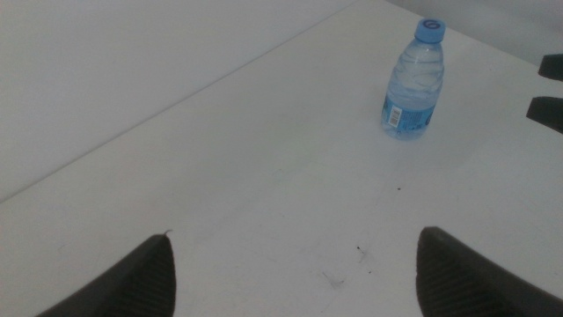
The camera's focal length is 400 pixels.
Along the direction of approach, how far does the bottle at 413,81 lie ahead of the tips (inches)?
15.3

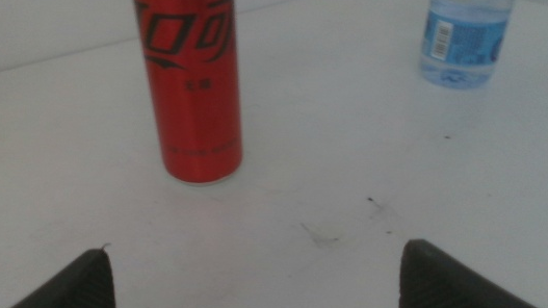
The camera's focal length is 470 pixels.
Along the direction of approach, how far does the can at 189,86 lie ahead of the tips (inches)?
6.7

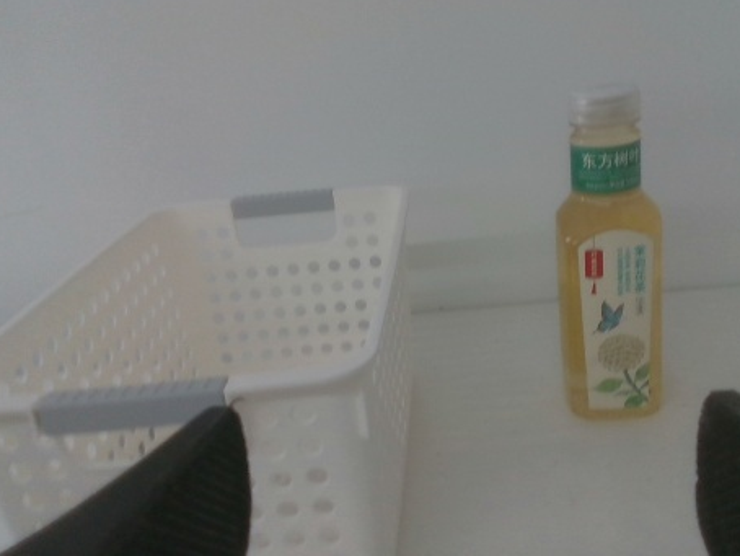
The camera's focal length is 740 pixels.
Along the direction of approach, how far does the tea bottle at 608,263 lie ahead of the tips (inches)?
11.1

